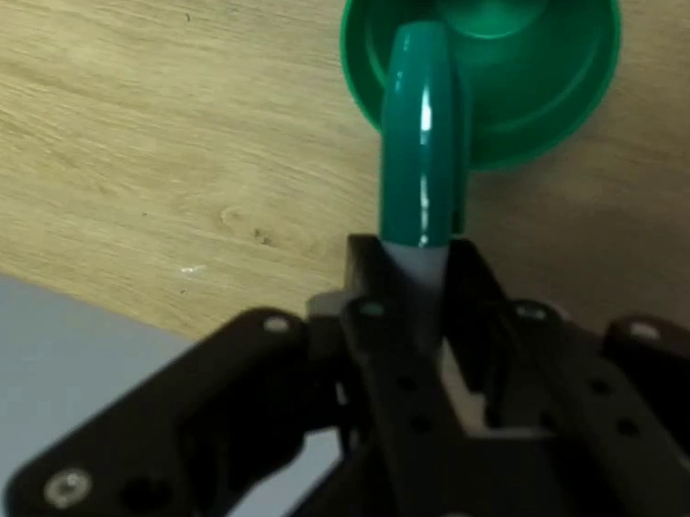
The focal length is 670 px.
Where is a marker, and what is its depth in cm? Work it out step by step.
Pixel: (421, 145)
Edges: (381, 186), (464, 188)
Size in the image = sqrt((464 - 381)**2 + (188 - 186)**2) = 83 px
Actual size ~ 1.9 cm
Distance from the camera = focal length * actual size / size in the image = 670 * 1.9 / 83 = 15.3 cm
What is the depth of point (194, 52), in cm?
32.9
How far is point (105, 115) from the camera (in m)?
0.36
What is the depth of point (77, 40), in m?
0.35
